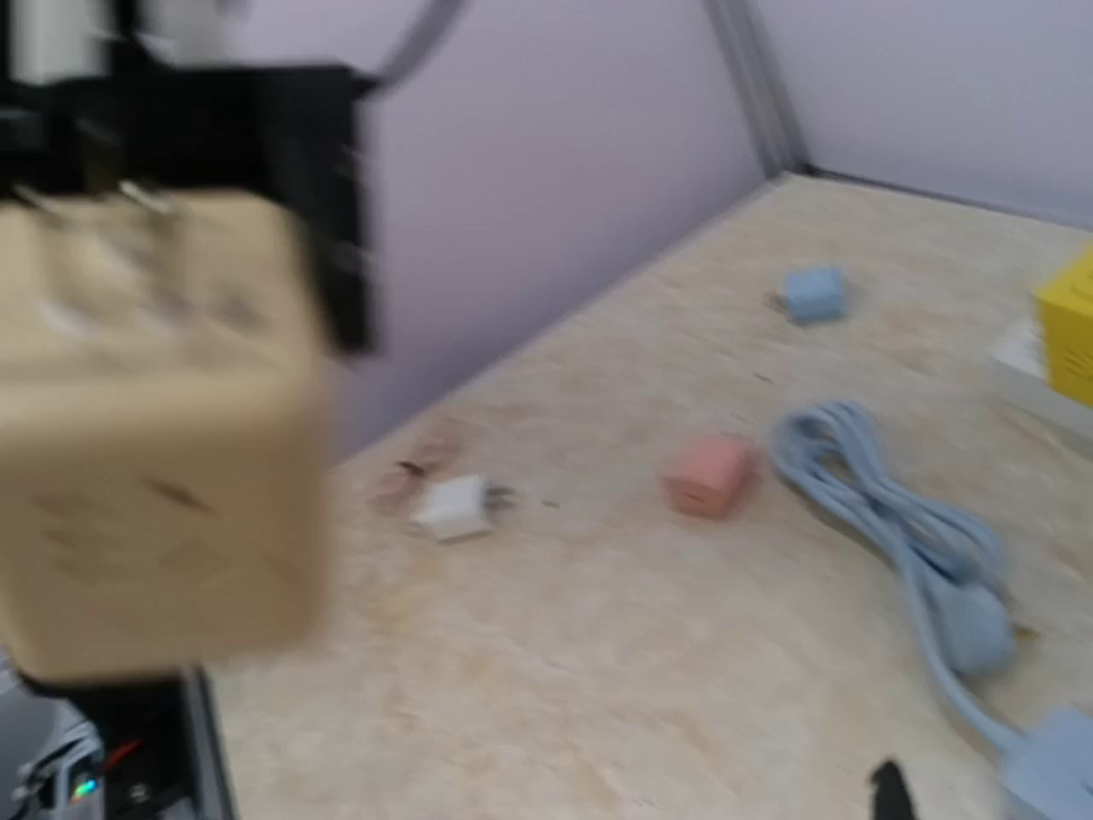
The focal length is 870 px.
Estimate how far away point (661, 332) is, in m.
0.717
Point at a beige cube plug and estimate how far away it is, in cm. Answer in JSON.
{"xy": [164, 431], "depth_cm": 10.1}
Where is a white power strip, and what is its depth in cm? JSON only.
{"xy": [1022, 385], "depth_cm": 45.5}
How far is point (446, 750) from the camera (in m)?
0.448
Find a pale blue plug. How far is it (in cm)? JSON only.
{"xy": [813, 294], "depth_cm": 61.7}
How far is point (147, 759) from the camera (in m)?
0.521
